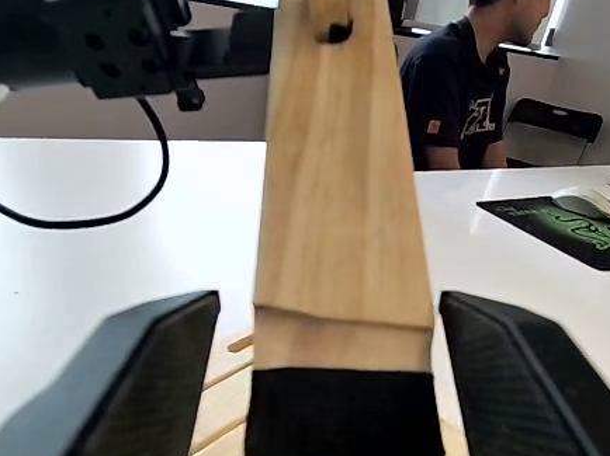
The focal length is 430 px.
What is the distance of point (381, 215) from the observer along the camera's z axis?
0.374 ft

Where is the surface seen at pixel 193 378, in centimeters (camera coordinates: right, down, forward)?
(-2.3, 3.1, 8.7)

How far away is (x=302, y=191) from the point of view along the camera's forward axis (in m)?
0.119

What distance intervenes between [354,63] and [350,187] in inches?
1.97

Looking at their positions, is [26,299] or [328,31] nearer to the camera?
[328,31]

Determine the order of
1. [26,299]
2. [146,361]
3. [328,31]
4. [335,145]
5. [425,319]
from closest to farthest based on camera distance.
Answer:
[146,361]
[425,319]
[335,145]
[328,31]
[26,299]

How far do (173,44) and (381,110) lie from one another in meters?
0.093

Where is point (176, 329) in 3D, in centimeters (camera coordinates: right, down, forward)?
(-2.5, 1.9, 8.0)

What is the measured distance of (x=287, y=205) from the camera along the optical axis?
116mm

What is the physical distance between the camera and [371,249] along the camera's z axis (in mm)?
108

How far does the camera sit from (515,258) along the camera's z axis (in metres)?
0.566

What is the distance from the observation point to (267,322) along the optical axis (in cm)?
9.7

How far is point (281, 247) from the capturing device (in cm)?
10.9

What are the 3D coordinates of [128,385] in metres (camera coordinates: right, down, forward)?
(-0.027, 0.024, 0.063)

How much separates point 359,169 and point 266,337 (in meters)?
0.055

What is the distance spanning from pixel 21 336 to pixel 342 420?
12.58 inches

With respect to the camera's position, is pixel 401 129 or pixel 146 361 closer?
pixel 146 361

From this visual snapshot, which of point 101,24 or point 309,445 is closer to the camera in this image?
point 309,445

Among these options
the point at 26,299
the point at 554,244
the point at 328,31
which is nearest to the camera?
the point at 328,31

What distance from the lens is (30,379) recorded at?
0.279m

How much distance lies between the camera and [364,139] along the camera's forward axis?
129 mm

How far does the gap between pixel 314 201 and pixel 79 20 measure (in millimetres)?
107

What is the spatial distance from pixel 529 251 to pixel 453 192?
0.750 feet
